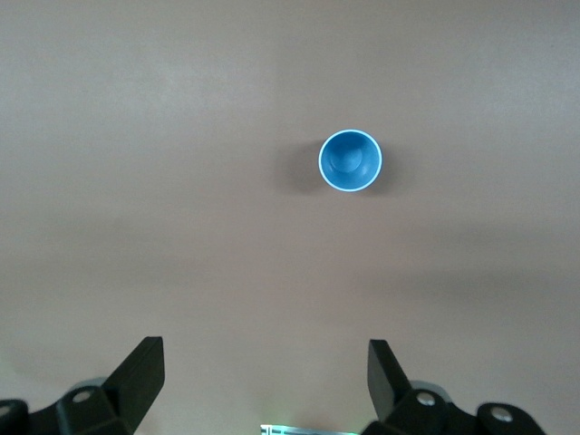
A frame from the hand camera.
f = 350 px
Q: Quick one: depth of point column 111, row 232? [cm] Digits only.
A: 60.9
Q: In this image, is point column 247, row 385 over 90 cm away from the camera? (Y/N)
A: N
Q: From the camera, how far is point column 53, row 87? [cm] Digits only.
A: 56.3
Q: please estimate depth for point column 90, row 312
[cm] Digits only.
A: 65.0
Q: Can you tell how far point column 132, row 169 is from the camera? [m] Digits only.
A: 0.580
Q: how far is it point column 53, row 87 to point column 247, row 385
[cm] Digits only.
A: 61.2
